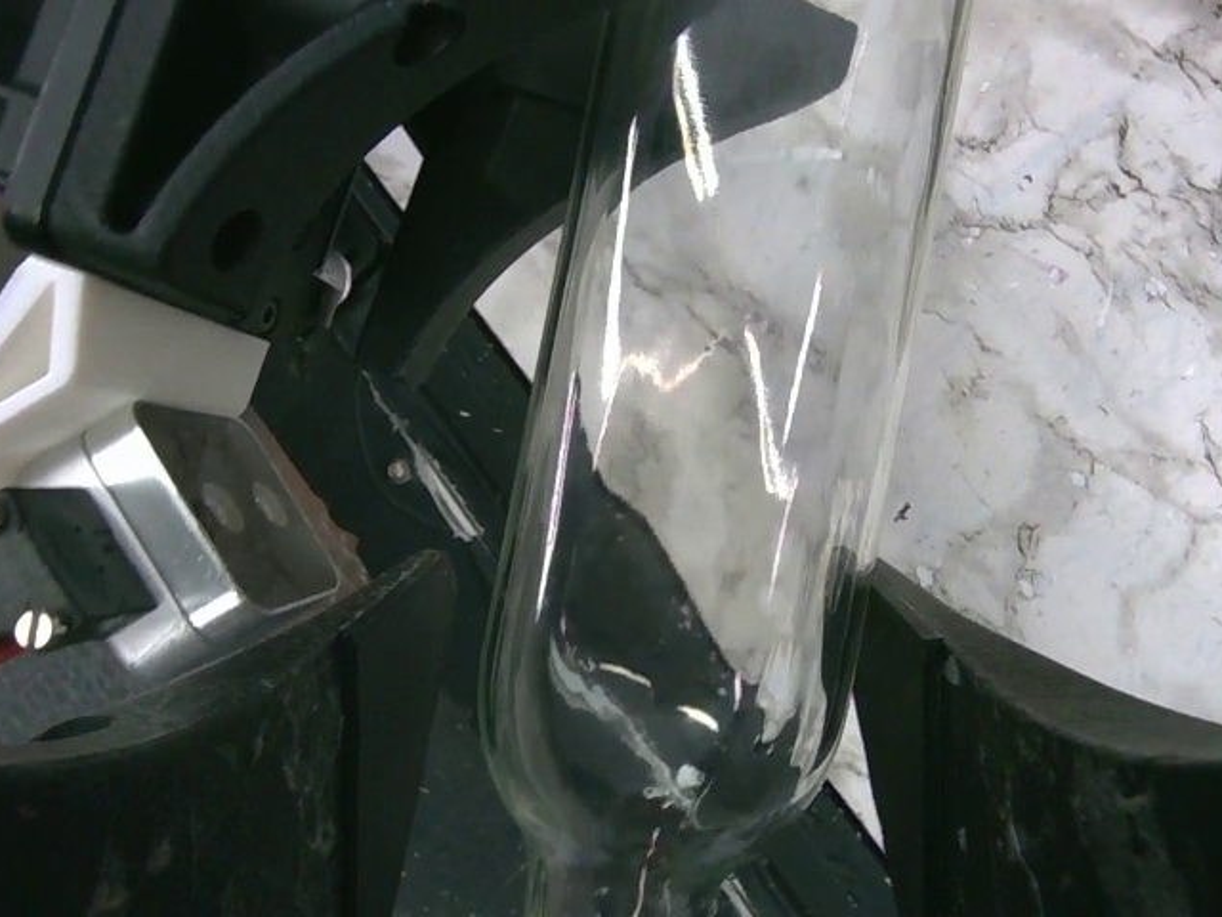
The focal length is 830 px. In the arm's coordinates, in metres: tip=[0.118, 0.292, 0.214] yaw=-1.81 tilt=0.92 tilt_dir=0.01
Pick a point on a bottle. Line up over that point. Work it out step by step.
Bottle: at (598, 740)
Where the gripper would land: (649, 569)
Error right in the picture ≈ 0.008 m (measured parallel to the ground, though from here the point appears left of the landing spot)
Error up in the picture ≈ -0.018 m
Picture right, in the arm's axes = (cos(yaw), sin(yaw)) = (cos(-1.81), sin(-1.81)) = (-0.237, -0.972)
Picture up, in the arm's axes = (-sin(yaw), cos(yaw)) = (0.972, -0.237)
Move = error right × picture right + error up × picture up = 0.008 × (-0.237, -0.972) + (-0.018) × (0.972, -0.237) = (-0.019, -0.004) m
Goal = tip + move = (0.118, 0.292) + (-0.019, -0.004) = (0.099, 0.288) m
Length of the move = √((-0.019)² + (-0.004)²) = 0.019 m
Lined up to begin with (within 0.02 m)? 0.019 < 0.02, so yes
